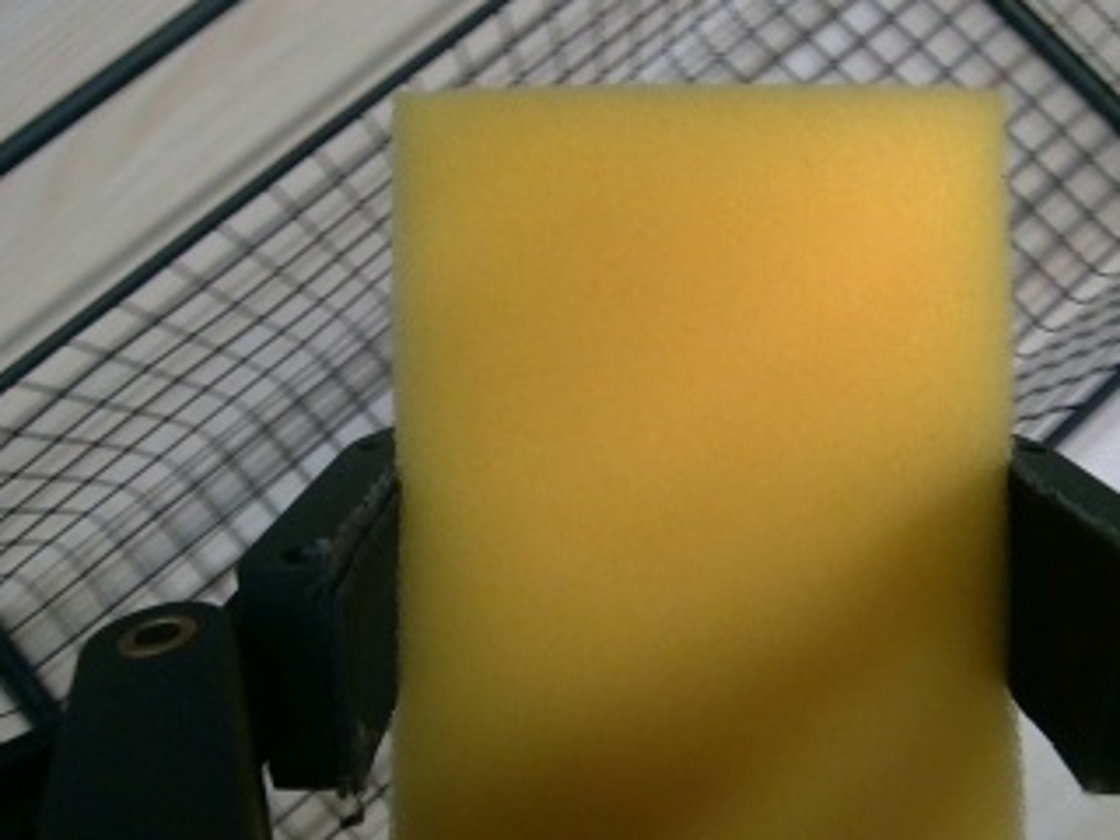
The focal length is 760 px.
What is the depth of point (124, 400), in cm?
22.7
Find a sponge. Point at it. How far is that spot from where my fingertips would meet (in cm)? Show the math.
Where the fingertips would meet: at (688, 470), depth ≈ 11.4 cm
Sponge: at (705, 474), depth ≈ 7.8 cm
Ahead = object depth - fingertip depth = 7.8 - 11.4 = -3.6 cm
Right of the fingertips ≈ -0.1 cm
Down from the fingertips ≈ -0.2 cm
Distance = sqrt(ahead^2 + right^2 + down^2) = sqrt((-3.6)^2 + (-0.1)^2 + (-0.2)^2) = 3.6 cm
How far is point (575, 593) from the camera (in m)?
0.078
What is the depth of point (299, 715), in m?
0.067
